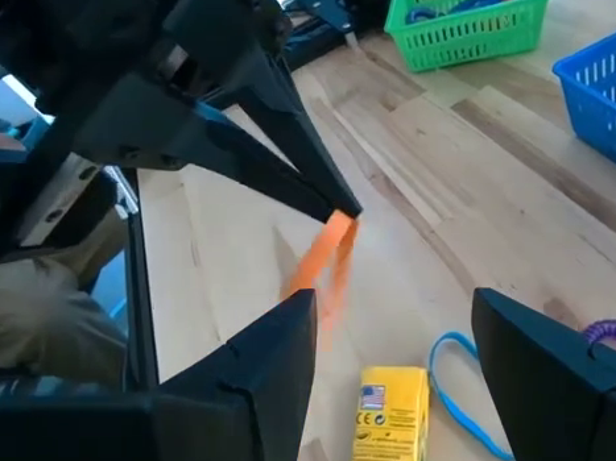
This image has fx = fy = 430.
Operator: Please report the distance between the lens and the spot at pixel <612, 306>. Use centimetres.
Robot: 22.1 cm
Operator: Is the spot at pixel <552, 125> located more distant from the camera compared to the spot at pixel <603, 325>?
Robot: yes
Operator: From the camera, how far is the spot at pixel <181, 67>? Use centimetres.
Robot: 14.2 cm
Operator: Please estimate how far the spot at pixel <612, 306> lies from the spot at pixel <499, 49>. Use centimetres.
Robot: 28.0 cm
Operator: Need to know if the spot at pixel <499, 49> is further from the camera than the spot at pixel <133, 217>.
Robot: no
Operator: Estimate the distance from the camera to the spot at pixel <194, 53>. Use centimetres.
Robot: 12.4 cm
